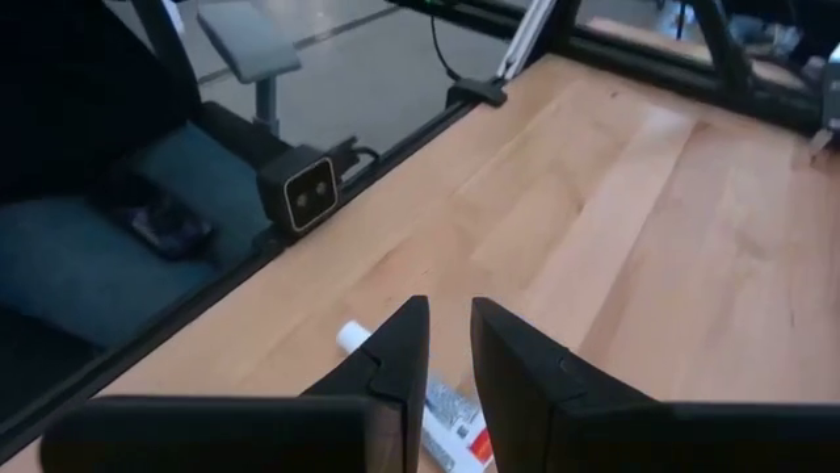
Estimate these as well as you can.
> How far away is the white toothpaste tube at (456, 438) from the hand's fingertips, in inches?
The gap is 4.8 in.
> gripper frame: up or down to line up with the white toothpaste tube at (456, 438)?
You'd move down.
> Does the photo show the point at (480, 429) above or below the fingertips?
In the photo, the point at (480, 429) is below the fingertips.
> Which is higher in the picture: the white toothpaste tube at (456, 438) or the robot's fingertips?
In the picture, the robot's fingertips appear higher than the white toothpaste tube at (456, 438).
